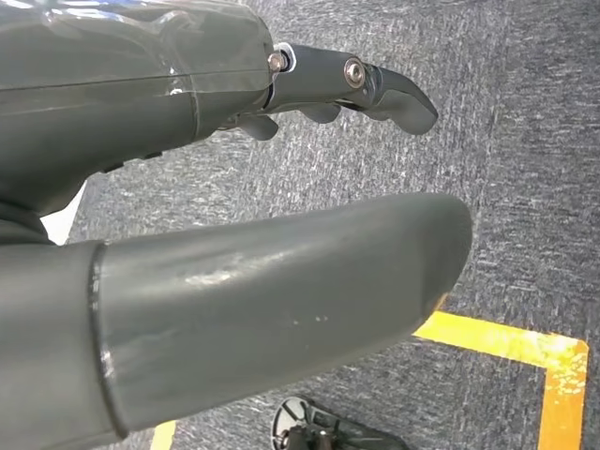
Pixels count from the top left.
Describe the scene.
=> A dark grey robotic hand reaches in from the left above a speckled grey carpet. Yellow-orange tape marks lines on the floor, meeting at a corner on the right. Part of a dark mechanical object with a round end shows at the bottom edge.
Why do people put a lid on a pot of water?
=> A lid traps heat, so the water boils sooner.
Which sits closer to the camera, the point at (140, 184) or the carpet at (594, 142), in this frame?
=> the carpet at (594, 142)
what is distance between the point at (232, 200) and the carpet at (594, 142)
(in cm)
=> 68.7 centimeters
what is distance between the point at (580, 171) and the point at (436, 76)
(in cm)
=> 31.3 centimeters
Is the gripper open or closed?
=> Open.
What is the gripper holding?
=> It isn't holding anything.
